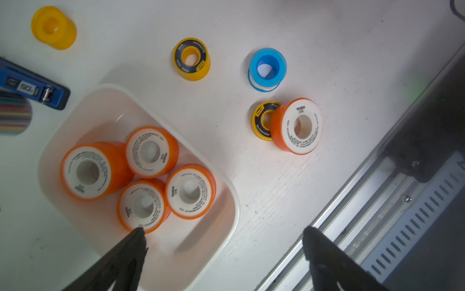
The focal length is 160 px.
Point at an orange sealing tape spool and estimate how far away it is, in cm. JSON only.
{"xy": [191, 185], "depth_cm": 25.2}
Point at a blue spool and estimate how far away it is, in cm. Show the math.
Position in the image: (268, 57)
Opposite edges: (250, 64), (284, 76)
Size in pixels = √((284 - 250)² + (76 - 64)²) = 36 px
Physical size ≈ 5.2 cm
Depth = focal length × physical size / size in pixels = 160 × 5.2 / 36 = 23.1 cm
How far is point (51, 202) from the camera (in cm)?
19.7
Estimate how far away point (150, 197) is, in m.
0.23
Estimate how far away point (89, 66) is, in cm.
26.7
